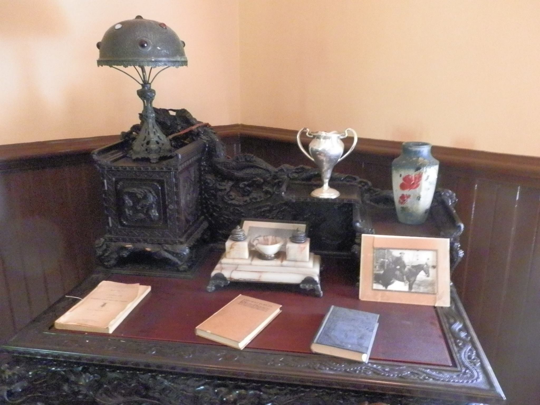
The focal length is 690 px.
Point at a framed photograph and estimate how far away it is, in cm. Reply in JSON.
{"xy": [404, 269], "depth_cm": 188.2}
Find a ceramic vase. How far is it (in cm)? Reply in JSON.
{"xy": [413, 182], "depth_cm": 196.1}
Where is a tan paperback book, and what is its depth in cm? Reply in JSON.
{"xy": [103, 308], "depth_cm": 185.0}
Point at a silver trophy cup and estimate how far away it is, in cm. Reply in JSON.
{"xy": [326, 155], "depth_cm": 198.6}
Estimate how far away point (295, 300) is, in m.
1.900
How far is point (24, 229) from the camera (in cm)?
222.3
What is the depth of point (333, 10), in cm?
229.8
